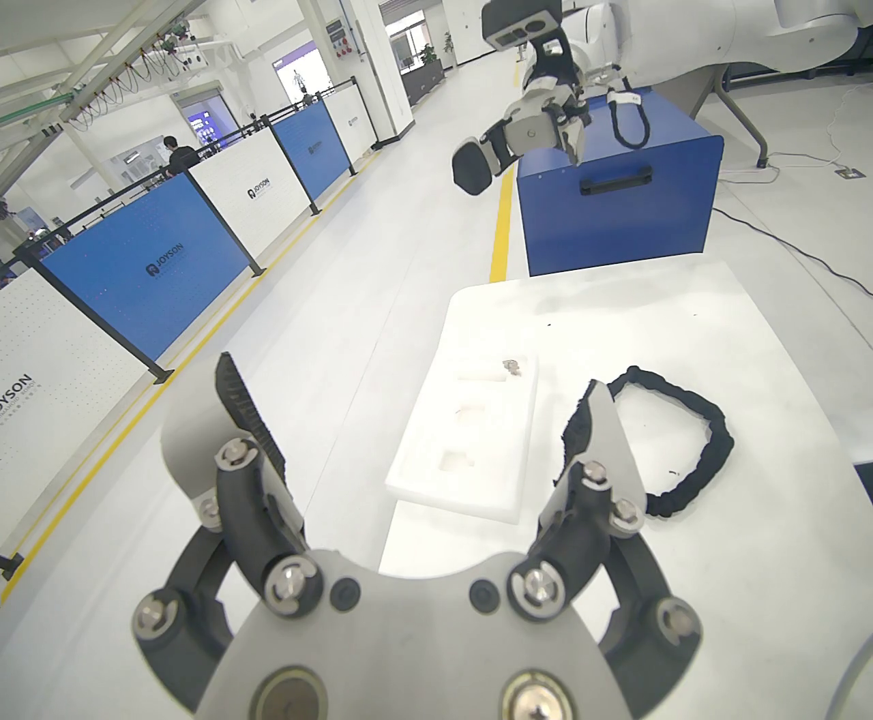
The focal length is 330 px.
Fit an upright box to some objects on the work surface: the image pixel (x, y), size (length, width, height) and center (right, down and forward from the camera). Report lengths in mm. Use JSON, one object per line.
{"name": "white foam block", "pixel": [464, 442], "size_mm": [296, 198, 34], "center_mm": [55, 109, 555]}

